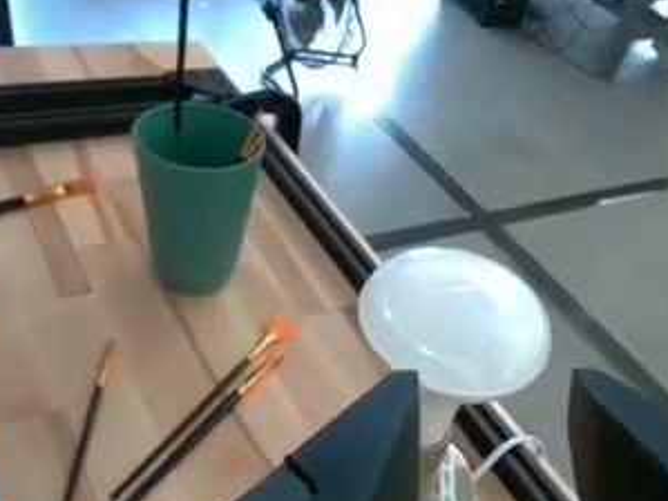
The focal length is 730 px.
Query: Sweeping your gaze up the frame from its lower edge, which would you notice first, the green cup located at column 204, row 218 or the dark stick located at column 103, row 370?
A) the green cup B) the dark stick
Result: B
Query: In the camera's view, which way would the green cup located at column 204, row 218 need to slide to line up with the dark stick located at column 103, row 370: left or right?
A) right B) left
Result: B
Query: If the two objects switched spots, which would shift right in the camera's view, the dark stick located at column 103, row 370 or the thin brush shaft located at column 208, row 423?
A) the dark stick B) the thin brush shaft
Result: A
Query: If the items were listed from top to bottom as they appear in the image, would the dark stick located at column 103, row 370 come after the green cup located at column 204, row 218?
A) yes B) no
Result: A
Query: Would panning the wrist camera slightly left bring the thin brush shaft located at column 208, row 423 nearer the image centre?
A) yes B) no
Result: A
